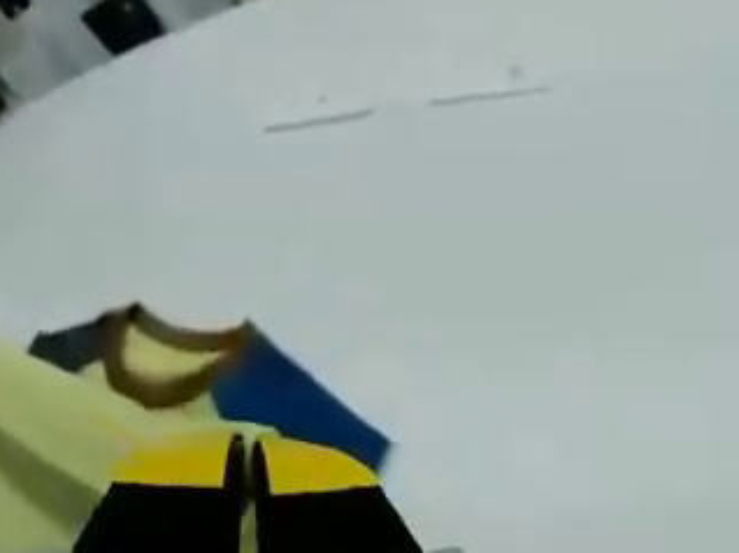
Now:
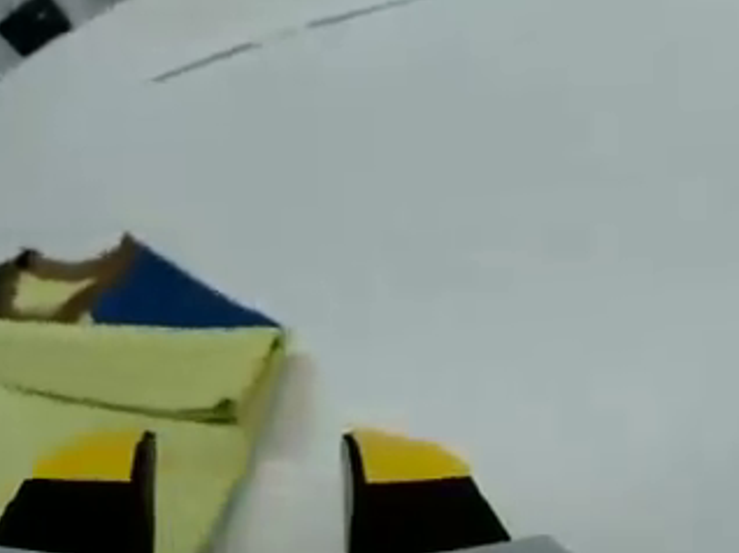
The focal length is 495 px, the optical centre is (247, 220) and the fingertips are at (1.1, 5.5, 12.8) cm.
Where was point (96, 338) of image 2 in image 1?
[214, 420]
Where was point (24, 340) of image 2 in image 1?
[140, 409]
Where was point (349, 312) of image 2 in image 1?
[453, 438]
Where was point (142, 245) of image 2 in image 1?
[264, 336]
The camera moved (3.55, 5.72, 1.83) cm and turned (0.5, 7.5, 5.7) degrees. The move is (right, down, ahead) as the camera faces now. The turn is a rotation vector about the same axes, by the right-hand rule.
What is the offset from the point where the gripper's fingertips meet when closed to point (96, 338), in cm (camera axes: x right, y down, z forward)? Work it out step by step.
Same point in image 1: (214, 420)
Lens distortion: too large to triangulate
Depth by eye ~ 22.4 cm
Right of the camera ~ -7.2 cm
Down from the camera ~ 5.6 cm
Offset = (right, down, depth) - fingertips = (-7.2, 5.6, 22.4) - (1.1, 5.5, 12.8) = (-8.3, 0.1, 9.6) cm
Would the fingertips close on that exact spot? no
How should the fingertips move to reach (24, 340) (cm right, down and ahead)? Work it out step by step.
Same point in image 1: (140, 409)
Lens distortion: significant, but it mostly cancels in the depth
Corrected for the turn = (140, 409) rotated by (-0.5, -7.5, -5.7) degrees = (90, 434)
Parallax in y = 434 - 340 = 94 px
Pixels from centre = 434 - 220 = 214 px
Depth = (focal length * move down - pixels from centre * move ahead) / parallax = (495 * 5.72 - 214 * 1.83) / 94 = (2831.4 - 391.62) / 94 = 2439.78 / 94 = 26.0 cm
Right of the camera ~ -12.9 cm
Down from the camera ~ 7.0 cm
Offset = (right, down, depth) - fingertips = (-12.9, 7.0, 26.0) - (1.1, 5.5, 12.8) = (-14.0, 1.5, 13.2) cm
Would the fingertips close on that exact spot? no
